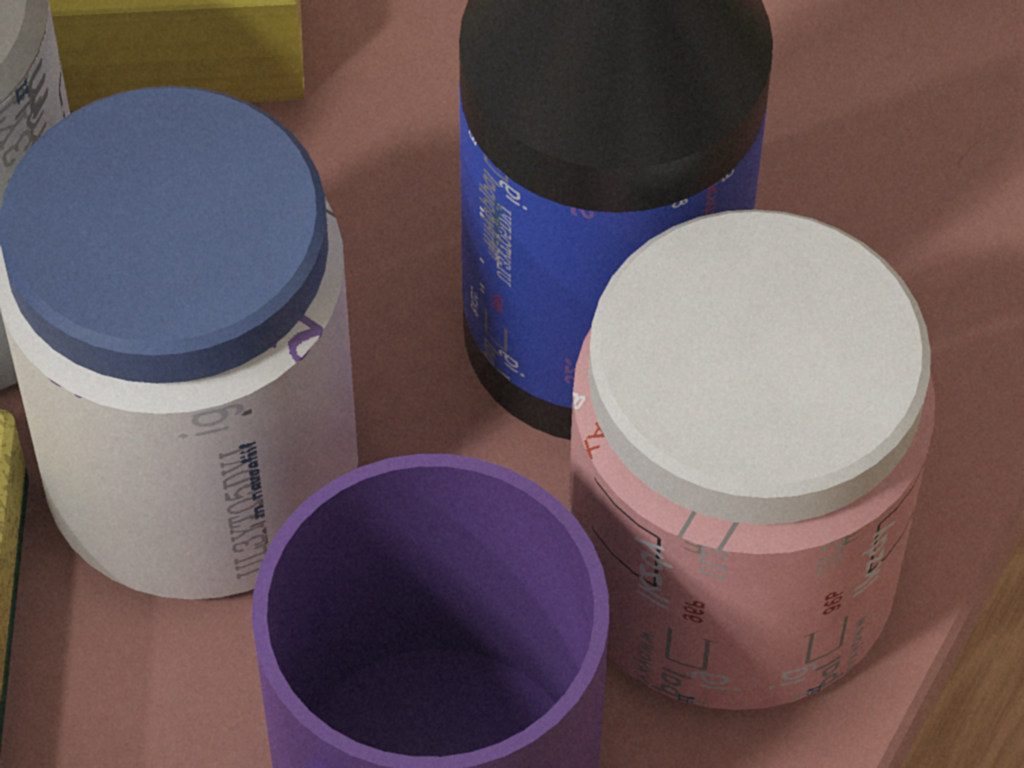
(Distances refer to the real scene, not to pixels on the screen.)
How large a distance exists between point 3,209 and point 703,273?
0.481 feet

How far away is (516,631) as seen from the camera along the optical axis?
703mm

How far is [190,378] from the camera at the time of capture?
2.137ft

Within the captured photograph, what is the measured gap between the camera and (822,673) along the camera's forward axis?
0.707m

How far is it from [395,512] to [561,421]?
9.3 centimetres

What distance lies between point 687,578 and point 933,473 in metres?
0.109

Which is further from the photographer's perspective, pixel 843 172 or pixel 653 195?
pixel 843 172

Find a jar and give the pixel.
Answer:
(177, 334)

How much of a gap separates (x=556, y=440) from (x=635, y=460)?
110 mm

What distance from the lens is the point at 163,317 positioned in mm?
645

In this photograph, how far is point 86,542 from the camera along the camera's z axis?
72.1cm

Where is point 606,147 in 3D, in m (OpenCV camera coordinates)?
(0.020, -0.049, 0.658)

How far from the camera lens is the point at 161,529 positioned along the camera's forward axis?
2.293ft

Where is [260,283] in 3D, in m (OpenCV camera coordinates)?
(-0.052, -0.021, 0.649)

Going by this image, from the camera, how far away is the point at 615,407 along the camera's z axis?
64.6 cm

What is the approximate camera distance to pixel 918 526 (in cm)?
74.4

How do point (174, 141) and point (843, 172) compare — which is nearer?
point (174, 141)

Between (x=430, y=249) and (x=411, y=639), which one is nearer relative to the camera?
(x=411, y=639)
